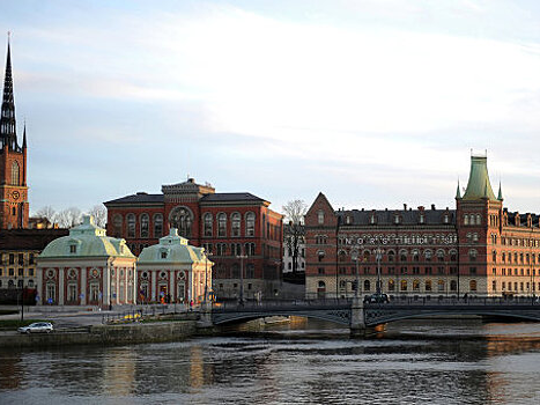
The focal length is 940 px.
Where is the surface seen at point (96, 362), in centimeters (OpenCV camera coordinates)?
(-1417, 1310, 7732)

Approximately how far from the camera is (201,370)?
72932 mm

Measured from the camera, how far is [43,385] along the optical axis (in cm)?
6479

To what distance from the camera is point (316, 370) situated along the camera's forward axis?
7336cm

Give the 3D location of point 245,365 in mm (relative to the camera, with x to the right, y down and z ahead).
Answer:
(-1987, 13329, 77213)

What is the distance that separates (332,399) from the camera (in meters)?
59.8

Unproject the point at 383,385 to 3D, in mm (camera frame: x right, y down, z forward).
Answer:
(7891, 12769, 65298)

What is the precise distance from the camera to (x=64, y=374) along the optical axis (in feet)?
231

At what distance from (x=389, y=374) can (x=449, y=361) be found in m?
9.80

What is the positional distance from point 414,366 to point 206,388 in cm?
1941

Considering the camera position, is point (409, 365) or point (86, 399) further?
point (409, 365)

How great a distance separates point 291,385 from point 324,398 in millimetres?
5925

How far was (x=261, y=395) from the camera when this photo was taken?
61540 mm

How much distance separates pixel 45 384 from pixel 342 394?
20.5 m

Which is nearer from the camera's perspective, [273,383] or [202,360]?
[273,383]

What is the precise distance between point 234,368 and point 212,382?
777cm

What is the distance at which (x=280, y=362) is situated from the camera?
259ft

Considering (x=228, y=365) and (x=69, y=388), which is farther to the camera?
(x=228, y=365)

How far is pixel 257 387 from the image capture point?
214 feet

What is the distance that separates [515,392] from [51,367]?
35.5m

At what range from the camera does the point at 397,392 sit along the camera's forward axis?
62.2 meters
